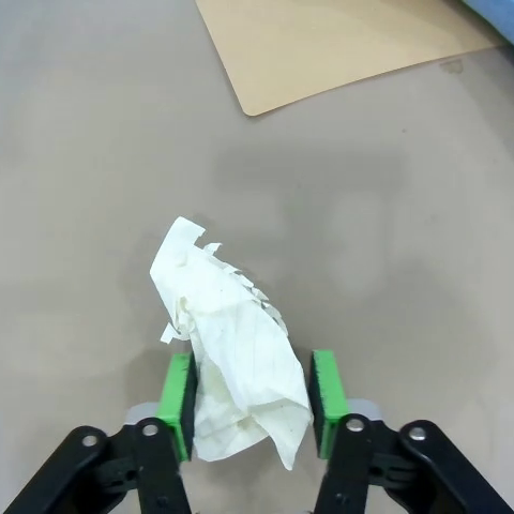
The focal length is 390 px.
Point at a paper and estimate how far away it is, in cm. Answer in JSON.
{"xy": [252, 398], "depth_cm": 11.9}
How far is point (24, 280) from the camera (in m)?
0.17
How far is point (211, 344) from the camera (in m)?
0.12
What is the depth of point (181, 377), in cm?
12.4
